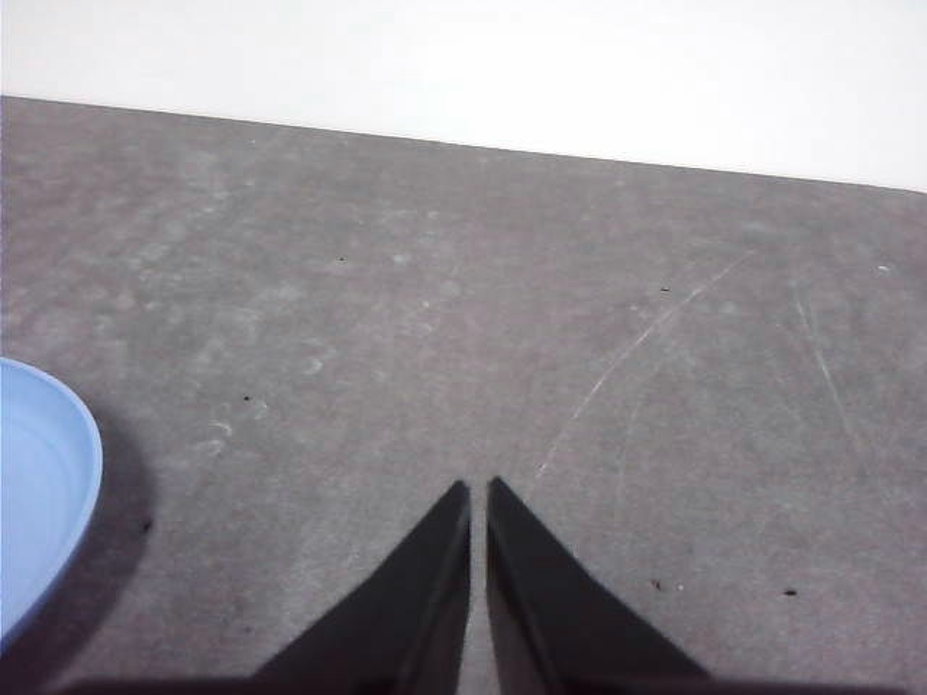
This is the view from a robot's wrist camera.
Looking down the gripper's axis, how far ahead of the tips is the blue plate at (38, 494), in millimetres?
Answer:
113mm
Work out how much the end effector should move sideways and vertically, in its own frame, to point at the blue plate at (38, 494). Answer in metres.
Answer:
left by 0.17m, down by 0.07m
